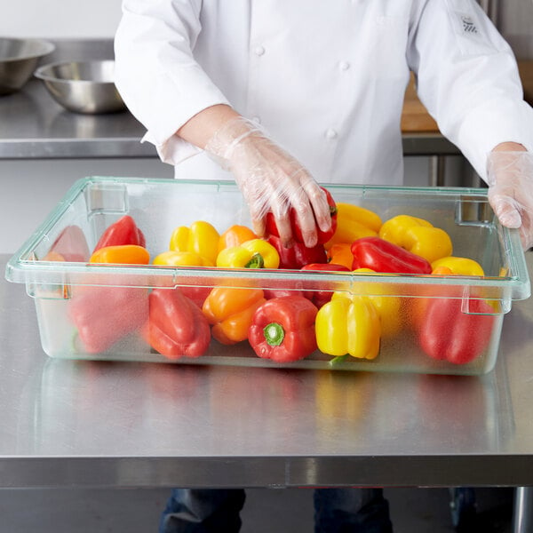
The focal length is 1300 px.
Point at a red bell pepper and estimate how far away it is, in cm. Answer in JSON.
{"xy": [386, 257], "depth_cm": 162.2}
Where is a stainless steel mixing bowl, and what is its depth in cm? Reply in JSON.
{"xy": [83, 85], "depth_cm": 282.7}
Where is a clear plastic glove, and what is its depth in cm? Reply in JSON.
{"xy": [270, 180], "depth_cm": 165.2}
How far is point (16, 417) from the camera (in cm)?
150.7
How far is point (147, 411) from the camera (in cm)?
151.5
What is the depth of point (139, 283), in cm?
152.1
